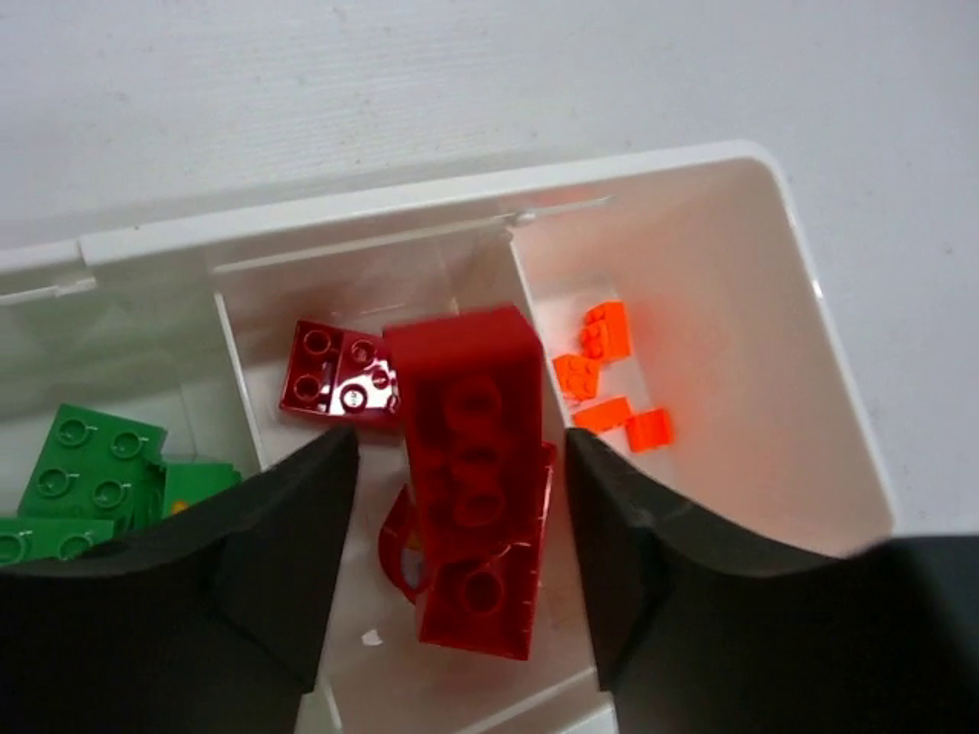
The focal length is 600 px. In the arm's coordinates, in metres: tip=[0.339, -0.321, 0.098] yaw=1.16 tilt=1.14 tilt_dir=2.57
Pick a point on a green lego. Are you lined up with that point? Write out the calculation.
Green lego: pixel (28, 539)
Going straight down, the gripper lands at: (469, 440)
Gap right in the image ≈ -0.109 m
Gap up in the image ≈ -0.025 m
Image right, in the arm's axes = (cos(yaw), sin(yaw)) = (cos(1.16), sin(1.16)) = (0.399, 0.917)
Image up, in the arm's axes = (-sin(yaw), cos(yaw)) = (-0.917, 0.399)
Move = gap right × image right + gap up × image up = -0.109 × (0.399, 0.917) + (-0.025) × (-0.917, 0.399) = (-0.021, -0.110) m
Target = tip + move = (0.339, -0.321) + (-0.021, -0.110) = (0.318, -0.431) m
Length of the move = √((-0.021)² + (-0.110)²) = 0.112 m
Lined up (within 0.02 m)? 0.112 ≥ 0.02, so no
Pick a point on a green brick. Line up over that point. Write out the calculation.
Green brick: pixel (191, 482)
Going straight down, the gripper lands at: (469, 440)
Gap right in the image ≈ -0.069 m
Gap up in the image ≈ -0.008 m
Image right, in the arm's axes = (cos(yaw), sin(yaw)) = (cos(1.16), sin(1.16)) = (0.399, 0.917)
Image up, in the arm's axes = (-sin(yaw), cos(yaw)) = (-0.917, 0.399)
Move = gap right × image right + gap up × image up = -0.069 × (0.399, 0.917) + (-0.008) × (-0.917, 0.399) = (-0.020, -0.066) m
Target = tip + move = (0.339, -0.321) + (-0.020, -0.066) = (0.319, -0.387) m
Length of the move = √((-0.020)² + (-0.066)²) = 0.069 m
Already lined up (within 0.02 m)? 0.069 ≥ 0.02, so no
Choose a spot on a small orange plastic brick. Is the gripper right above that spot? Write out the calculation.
Small orange plastic brick: pixel (647, 428)
Going straight down, the gripper lands at: (469, 440)
Gap right in the image ≈ 0.102 m
Gap up in the image ≈ 0.016 m
Image right, in the arm's axes = (cos(yaw), sin(yaw)) = (cos(1.16), sin(1.16)) = (0.399, 0.917)
Image up, in the arm's axes = (-sin(yaw), cos(yaw)) = (-0.917, 0.399)
Move = gap right × image right + gap up × image up = 0.102 × (0.399, 0.917) + 0.016 × (-0.917, 0.399) = (0.026, 0.100) m
Target = tip + move = (0.339, -0.321) + (0.026, 0.100) = (0.365, -0.221) m
Length of the move = √(0.026² + 0.100²) = 0.103 m
Lined up (within 0.02 m)? 0.103 ≥ 0.02, so no
